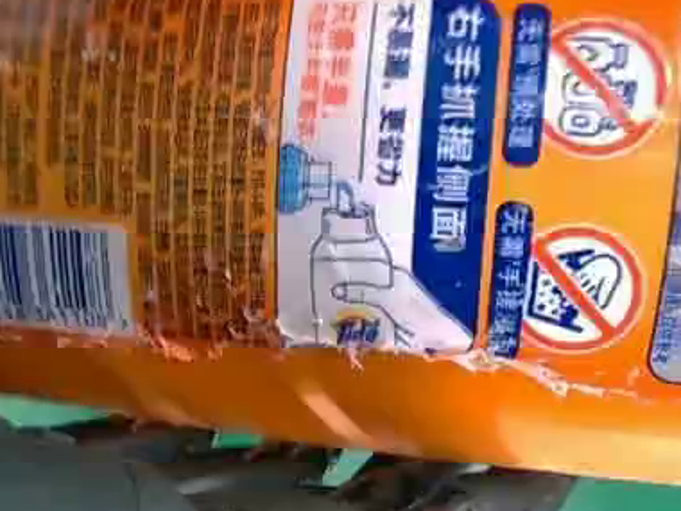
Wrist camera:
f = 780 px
The actual distance between the spot at pixel <284, 250> and the orange bottle seen at <517, 201> is close to three centimetres.
The actual distance between the spot at pixel <576, 223> and the spot at pixel <463, 336> is close to two centimetres.
The actual distance between the spot at pixel <570, 339> and the spot at pixel <617, 264> is close to one centimetre.
